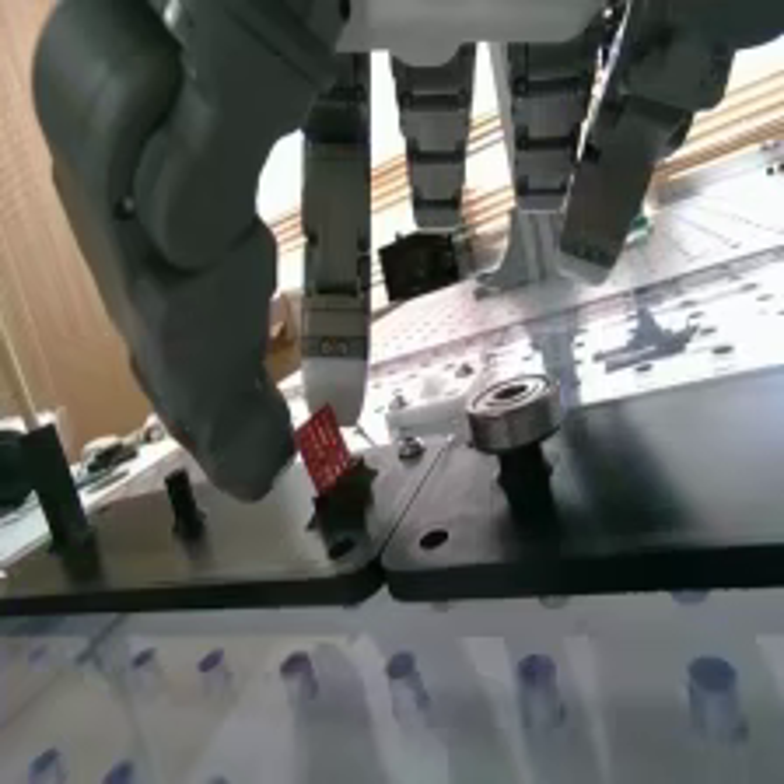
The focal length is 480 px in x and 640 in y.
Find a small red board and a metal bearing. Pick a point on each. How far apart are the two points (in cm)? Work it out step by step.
Small red board: at (323, 453), depth: about 14.5 cm
Metal bearing: at (519, 411), depth: about 11.0 cm
Gap in the image plane: about 5.1 cm
Depth gap = 14.5 - 11.0 = 3.5 cm
Total distance = sqrt(gap in the image plane^2 + depth gap^2) = sqrt(5.1^2 + 3.5^2) = 6.2 cm
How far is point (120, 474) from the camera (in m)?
0.735
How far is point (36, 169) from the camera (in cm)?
251.4
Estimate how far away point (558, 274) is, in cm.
48.2
